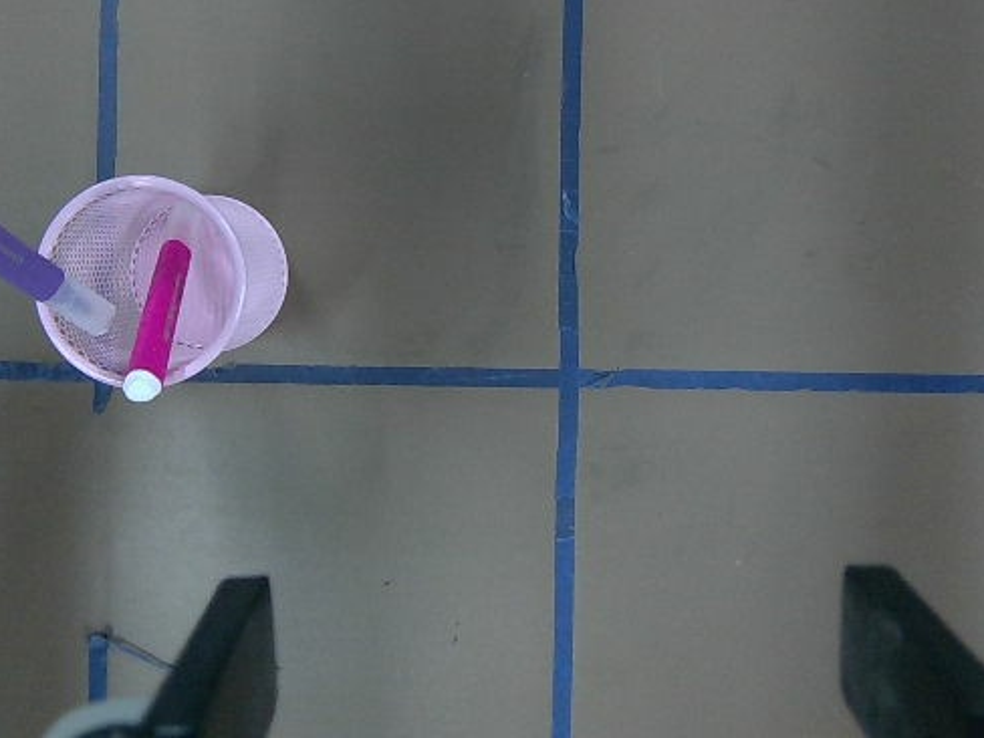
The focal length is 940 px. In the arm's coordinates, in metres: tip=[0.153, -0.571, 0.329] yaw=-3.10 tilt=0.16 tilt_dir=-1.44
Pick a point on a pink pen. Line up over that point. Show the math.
Pink pen: pixel (148, 363)
Going straight down, the gripper lands at: (518, 397)
Offset right in the image ≈ -0.154 m
Offset up in the image ≈ 0.027 m
Image right, in the arm's axes = (cos(yaw), sin(yaw)) = (cos(-3.10), sin(-3.10)) = (-0.999, -0.042)
Image up, in the arm's axes = (-sin(yaw), cos(yaw)) = (0.042, -0.999)
Move = offset right · image right + offset up · image up = -0.154 · (-0.999, -0.042) + 0.027 · (0.042, -0.999) = (0.155, -0.021) m
Goal = tip + move = (0.153, -0.571) + (0.155, -0.021) = (0.308, -0.592) m
Distance to move = √(0.155² + (-0.021)²) = 0.156 m
Already lined up (within 0.02 m)? 0.156 ≥ 0.02, so no
